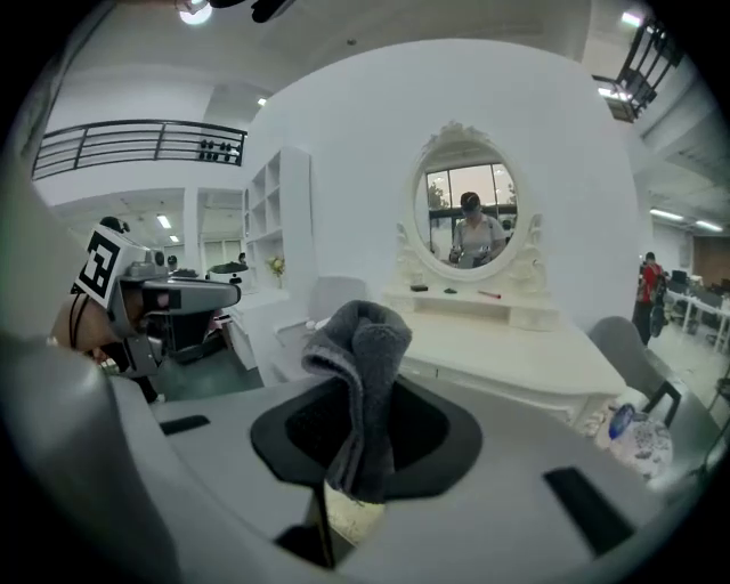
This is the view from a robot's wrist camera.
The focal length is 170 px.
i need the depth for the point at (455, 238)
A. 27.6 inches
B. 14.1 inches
A
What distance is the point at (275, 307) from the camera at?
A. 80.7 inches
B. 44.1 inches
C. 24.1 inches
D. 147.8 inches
B
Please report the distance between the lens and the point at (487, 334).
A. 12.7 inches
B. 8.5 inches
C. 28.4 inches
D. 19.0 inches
D
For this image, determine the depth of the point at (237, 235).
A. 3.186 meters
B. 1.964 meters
A
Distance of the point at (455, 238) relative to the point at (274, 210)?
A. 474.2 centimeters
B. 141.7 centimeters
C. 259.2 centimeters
B
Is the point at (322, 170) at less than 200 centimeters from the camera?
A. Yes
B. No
A
